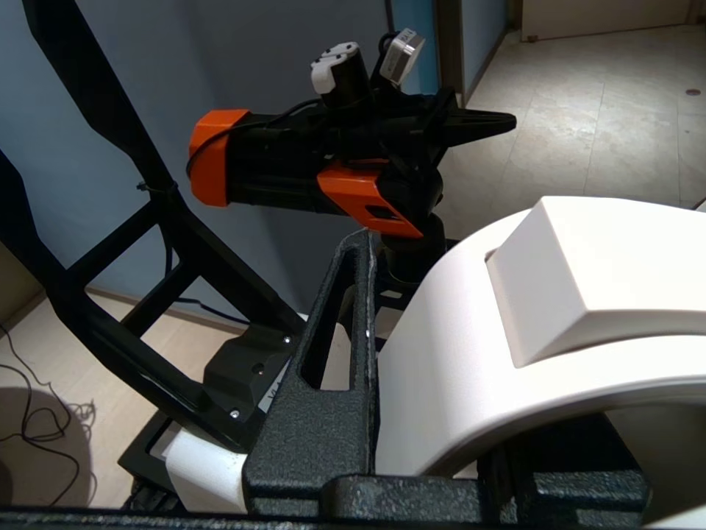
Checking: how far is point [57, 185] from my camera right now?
4.3 ft
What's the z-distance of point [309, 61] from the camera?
3.4 ft
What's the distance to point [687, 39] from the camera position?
8.1 ft
